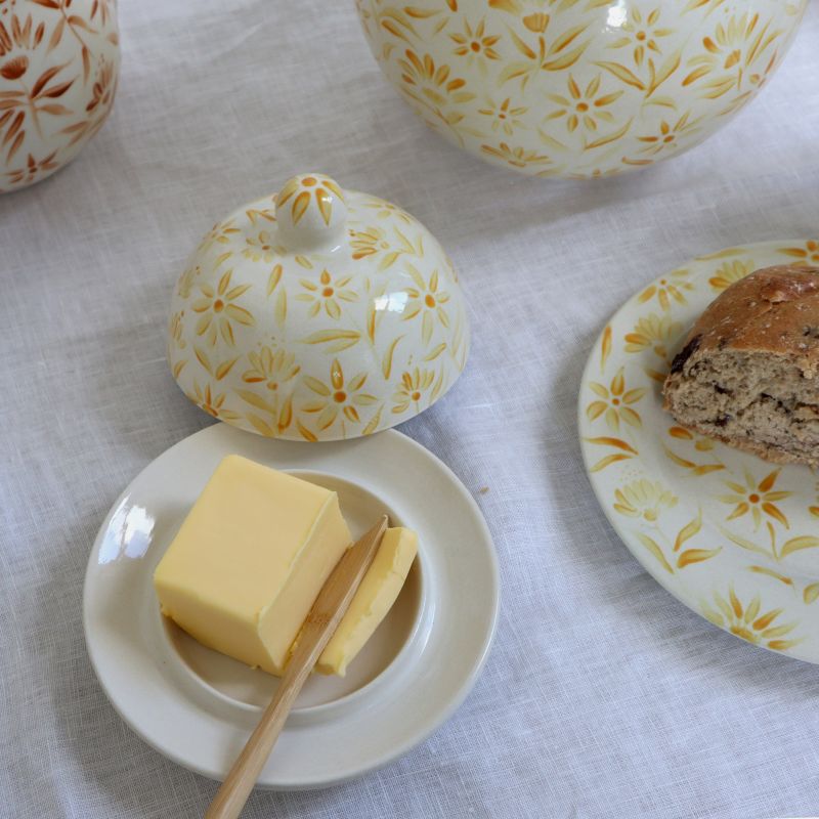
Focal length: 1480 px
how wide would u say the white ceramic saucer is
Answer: 15.8 centimeters.
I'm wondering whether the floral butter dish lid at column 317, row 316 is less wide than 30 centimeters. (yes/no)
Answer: Yes.
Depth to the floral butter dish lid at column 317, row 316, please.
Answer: 60.1 centimeters.
